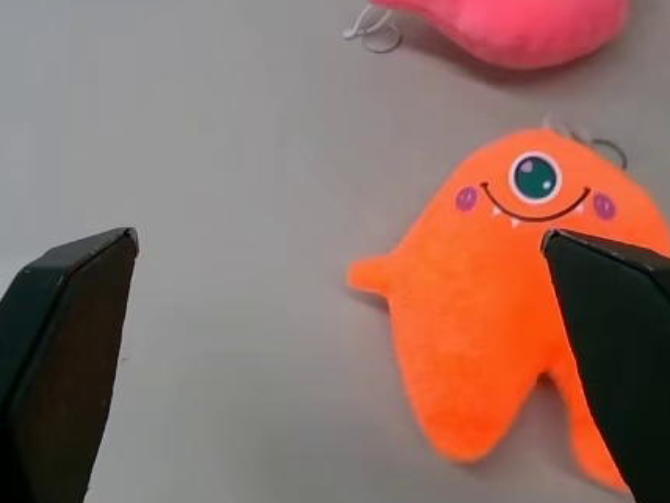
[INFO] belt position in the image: No belt in view.
